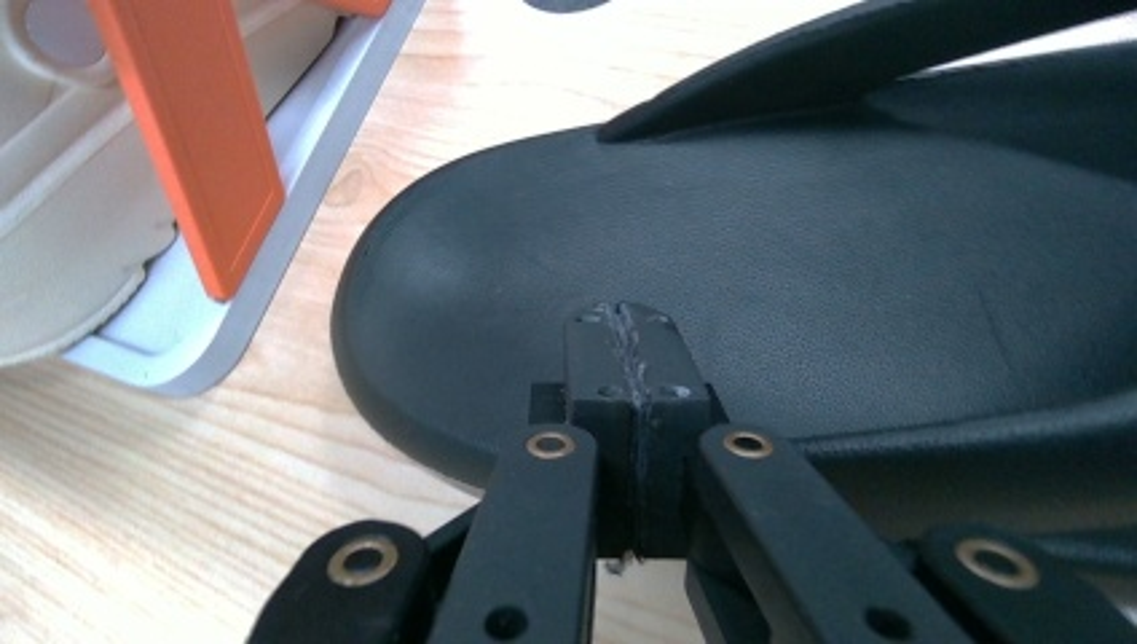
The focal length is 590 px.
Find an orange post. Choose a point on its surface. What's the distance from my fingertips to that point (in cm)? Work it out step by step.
Where the fingertips would meet: pixel (613, 355), depth ~ 11.2 cm
Orange post: pixel (172, 38), depth ~ 13.7 cm
Ahead = object depth - fingertip depth = 13.7 - 11.2 = 2.5 cm
Right of the fingertips ~ -10.2 cm
Down from the fingertips ~ -7.3 cm
Distance = sqrt(ahead**2 + right**2 + down**2) = sqrt(2.5**2 + (-10.2)**2 + (-7.3)**2) = 12.8 cm
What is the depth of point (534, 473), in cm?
6.7
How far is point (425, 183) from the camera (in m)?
0.17
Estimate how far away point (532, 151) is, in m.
0.17
